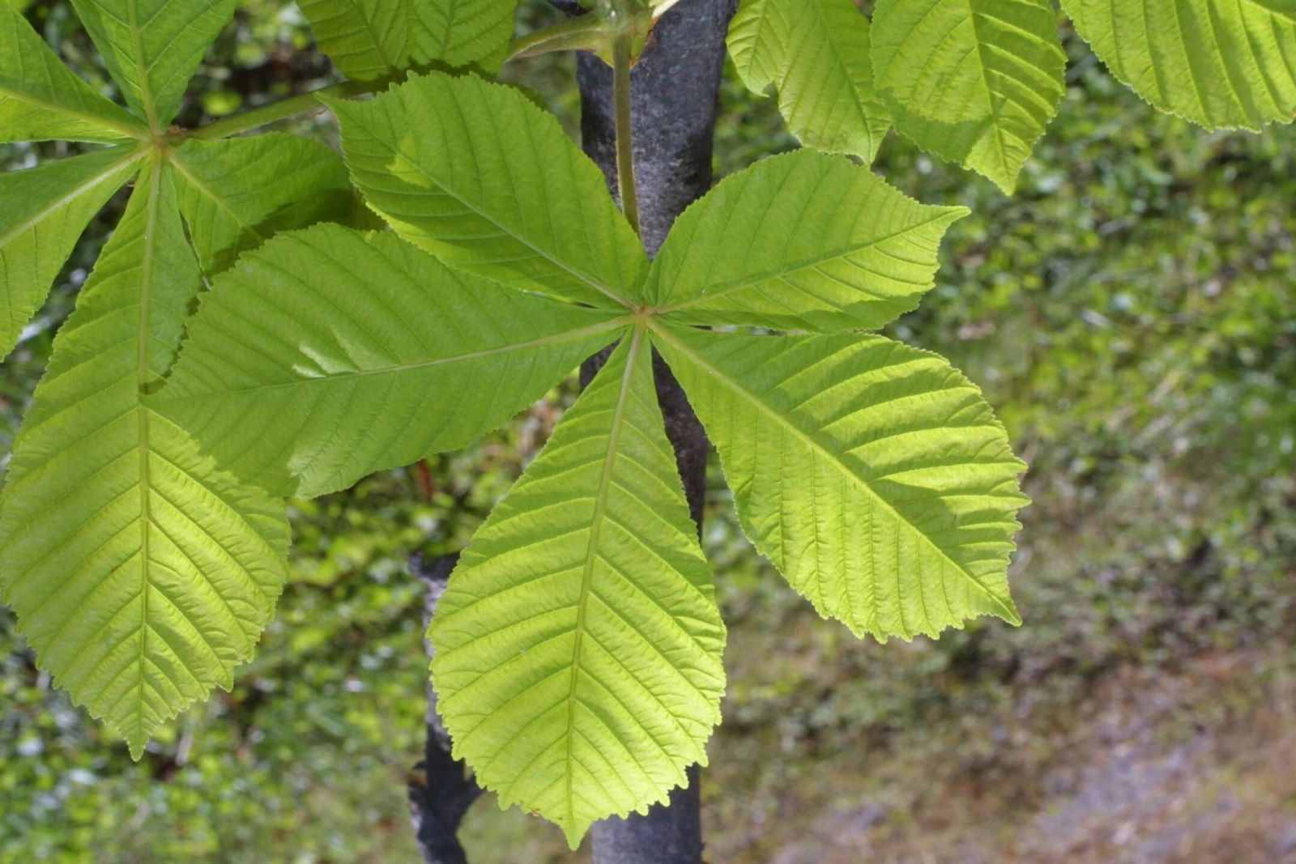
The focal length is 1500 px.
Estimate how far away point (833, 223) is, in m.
0.38
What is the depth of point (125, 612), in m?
0.40
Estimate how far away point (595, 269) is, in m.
0.39
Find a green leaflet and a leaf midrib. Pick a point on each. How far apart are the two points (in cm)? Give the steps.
Green leaflet: at (585, 621), depth ≈ 39.1 cm
Leaf midrib: at (142, 427), depth ≈ 39.8 cm
Gap in the image plane ≈ 12.8 cm
Depth gap = 39.8 − 39.1 = 0.7 cm
Distance = √(gap in the image plane² + depth gap²) = √(12.8² + 0.7²) = 12.8 cm
